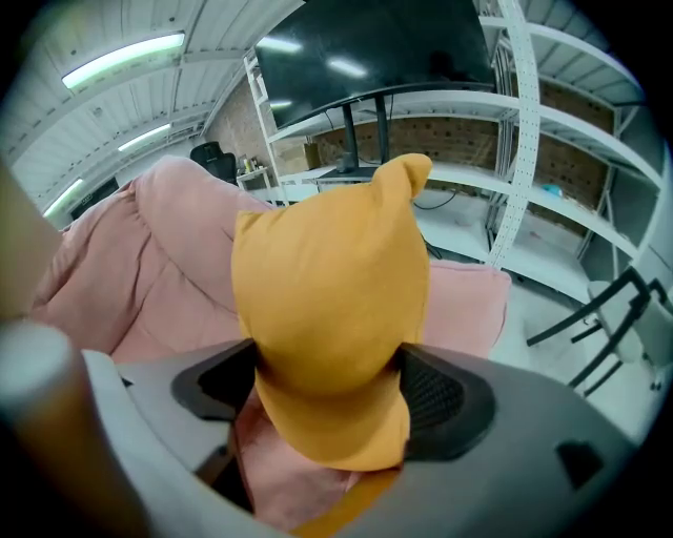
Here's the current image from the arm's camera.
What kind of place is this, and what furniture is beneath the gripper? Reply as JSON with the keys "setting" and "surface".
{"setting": "indoor room with white metal shelves", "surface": "pink padded seat"}
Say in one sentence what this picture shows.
A gripper is holding a yellow-orange cushion over pink padded furniture in a room with white shelving and a large screen.
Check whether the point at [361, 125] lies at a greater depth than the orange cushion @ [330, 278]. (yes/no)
Yes.
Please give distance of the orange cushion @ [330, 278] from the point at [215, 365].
57 mm.
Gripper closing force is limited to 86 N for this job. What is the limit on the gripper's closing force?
86 N
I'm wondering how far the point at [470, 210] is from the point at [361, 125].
1310 mm.
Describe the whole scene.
A gripper's two jaws hold a plain yellow-orange cushion above a pink padded seat. Behind it are white metal shelves and a large dark screen on a stand, with a chair off to the right. Long lights run along a white ribbed ceiling on the left.
